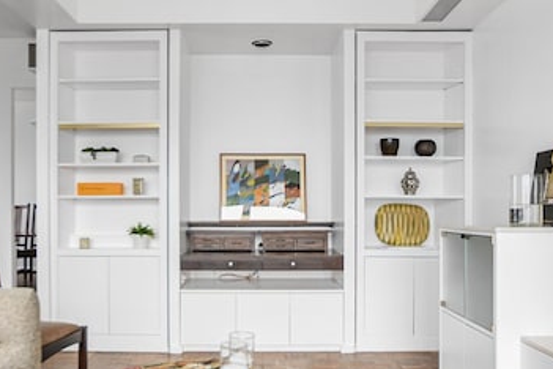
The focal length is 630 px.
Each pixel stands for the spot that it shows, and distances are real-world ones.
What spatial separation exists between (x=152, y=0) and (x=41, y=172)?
1.56 m

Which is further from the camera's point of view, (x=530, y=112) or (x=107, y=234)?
(x=107, y=234)

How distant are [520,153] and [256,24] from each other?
2.09 meters

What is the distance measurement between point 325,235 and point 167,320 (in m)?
1.46

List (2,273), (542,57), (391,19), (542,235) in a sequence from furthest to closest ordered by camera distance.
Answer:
1. (2,273)
2. (391,19)
3. (542,57)
4. (542,235)

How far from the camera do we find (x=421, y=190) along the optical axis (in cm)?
529

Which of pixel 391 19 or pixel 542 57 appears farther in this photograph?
pixel 391 19

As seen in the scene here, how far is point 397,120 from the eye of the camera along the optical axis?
5167 millimetres

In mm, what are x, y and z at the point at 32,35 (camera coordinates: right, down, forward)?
(-1982, -1211, 5286)

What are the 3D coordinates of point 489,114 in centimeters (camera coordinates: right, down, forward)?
(153, -50, 445)

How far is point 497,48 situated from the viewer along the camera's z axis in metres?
4.31

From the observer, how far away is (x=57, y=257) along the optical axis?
194 inches

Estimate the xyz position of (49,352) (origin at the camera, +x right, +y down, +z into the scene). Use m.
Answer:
(-1.10, 0.82, 3.13)

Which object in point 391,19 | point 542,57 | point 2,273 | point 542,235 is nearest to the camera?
point 542,235

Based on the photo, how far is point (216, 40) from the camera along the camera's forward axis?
5069 mm

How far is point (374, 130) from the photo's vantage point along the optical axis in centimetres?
523

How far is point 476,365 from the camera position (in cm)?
302

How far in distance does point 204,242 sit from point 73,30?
193 cm

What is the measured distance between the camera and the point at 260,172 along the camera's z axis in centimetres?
543

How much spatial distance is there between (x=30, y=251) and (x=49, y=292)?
225 centimetres

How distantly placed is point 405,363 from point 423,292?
2.00 feet

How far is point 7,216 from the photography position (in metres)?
6.43

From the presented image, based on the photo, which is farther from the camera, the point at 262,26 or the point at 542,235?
the point at 262,26
